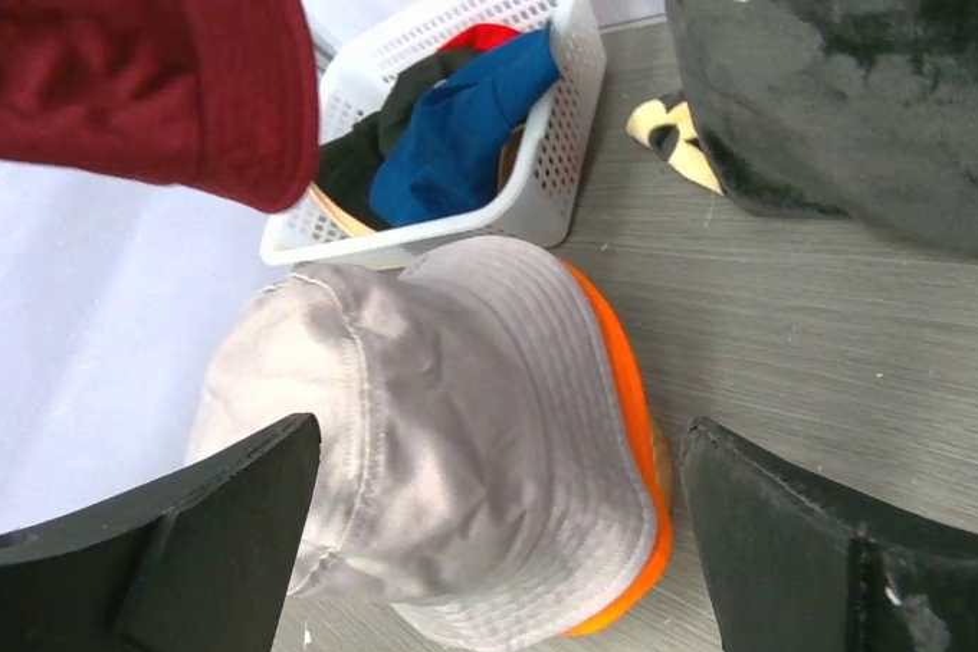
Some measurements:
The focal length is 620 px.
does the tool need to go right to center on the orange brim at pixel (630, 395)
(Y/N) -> Y.
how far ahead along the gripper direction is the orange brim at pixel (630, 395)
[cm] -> Something like 10.4 cm.
